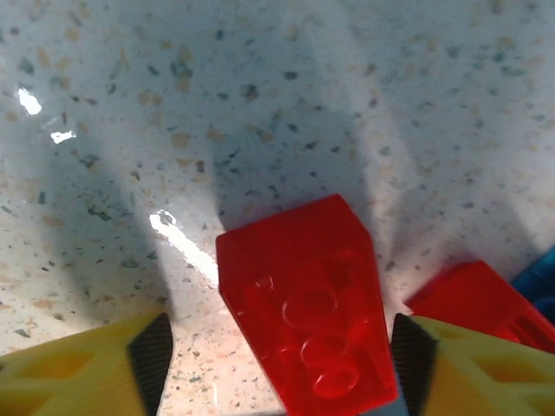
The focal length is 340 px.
Please estimate how far pixel (436,396) lies from pixel (16,241).
(a) 0.046 m
(b) 0.022 m
(c) 0.097 m
Answer:
(c)
How far off is pixel (62,52) from whoever took this picture?
(a) 0.060 m
(b) 0.034 m
(c) 0.020 m
(d) 0.011 m
Answer:
(a)
Pixel (397,175) is it farther from camera than pixel (514,254)?
(a) Yes
(b) No
Answer:
(b)
How far does pixel (436,396) lie from the point of view of this shot?
(a) 0.016 m
(b) 0.032 m
(c) 0.068 m
Answer:
(c)
Give me the depth of pixel (105,148).
(a) 0.033 m
(b) 0.149 m
(c) 0.319 m
(d) 0.070 m
Answer:
(d)
what is distance of pixel (16,241) to the camera
(a) 0.149 m
(b) 0.571 m
(c) 0.292 m
(d) 0.076 m
Answer:
(d)
